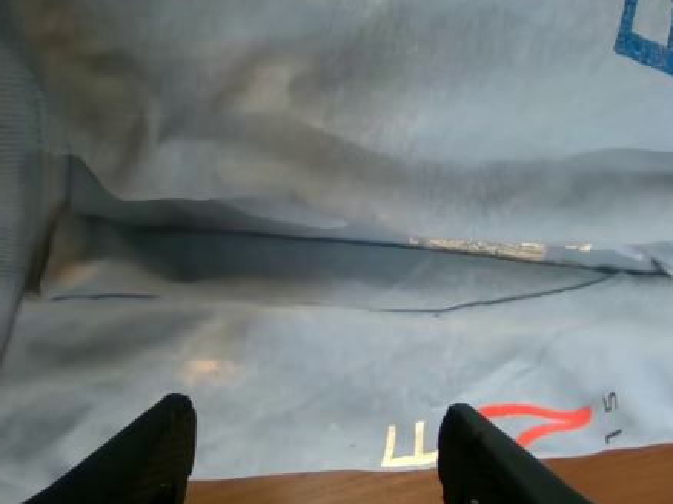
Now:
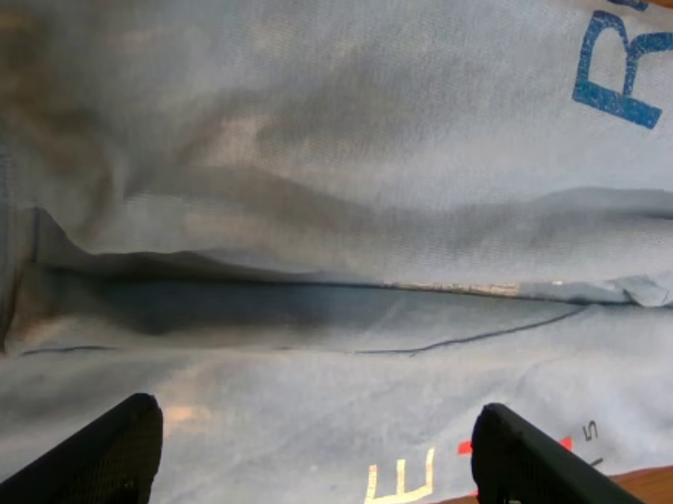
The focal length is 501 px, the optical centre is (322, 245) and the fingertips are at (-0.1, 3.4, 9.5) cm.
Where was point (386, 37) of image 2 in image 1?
out of view
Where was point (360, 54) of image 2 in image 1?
[397, 0]
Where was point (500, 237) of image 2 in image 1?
[530, 195]
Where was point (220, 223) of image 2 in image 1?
[252, 172]
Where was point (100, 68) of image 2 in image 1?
[135, 12]
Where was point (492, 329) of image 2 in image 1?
[517, 293]
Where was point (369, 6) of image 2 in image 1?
out of view
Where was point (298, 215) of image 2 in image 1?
[329, 166]
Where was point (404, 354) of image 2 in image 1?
[429, 314]
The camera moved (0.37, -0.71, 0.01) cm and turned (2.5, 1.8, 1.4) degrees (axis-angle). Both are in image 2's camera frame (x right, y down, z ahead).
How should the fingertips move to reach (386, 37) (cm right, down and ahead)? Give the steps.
Same point in image 1: out of view, so can't triangulate
Depth ~ 12.8 cm
Right of the camera = (x - centre x) * depth / focal length = (386 - 322) * 12.8 / 501 = 1.6 cm
Down from the camera = (y - centre y) * depth / focal length = (37 - 245) * 12.8 / 501 = -5.3 cm
Offset = (right, down, depth) - fingertips = (1.6, -5.3, 12.8) - (-0.1, 3.4, 9.5) = (1.7, -8.7, 3.3) cm
Between the fingers? no
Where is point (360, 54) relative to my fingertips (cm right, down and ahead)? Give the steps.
Same point in image 1: (397, 0)
Lens distortion: small
Without the rotation = (397, 0) rotated by (-2.5, -1.8, -1.4) degrees = (374, 26)
Disparity in y = 26 - 54 = -28 px
Pixels from centre = 26 - 245 = -219 px
Depth = (focal length * move down - pixels from centre * move ahead) / disparity = (501 * (-0.71) - (-219) * 0.01) / (-28) = (-355.71 - (-2.19)) / (-28) = -353.52 / (-28) = 12.6 cm
Right of the camera = (x - centre x) * depth / focal length = (360 - 322) * 12.6 / 501 = 1.0 cm
Down from the camera = (y - centre y) * depth / focal length = (54 - 245) * 12.6 / 501 = -4.8 cm
Offset = (right, down, depth) - fingertips = (1.0, -4.8, 12.6) - (-0.1, 3.4, 9.5) = (1.1, -8.2, 3.1) cm
Between the fingers? no
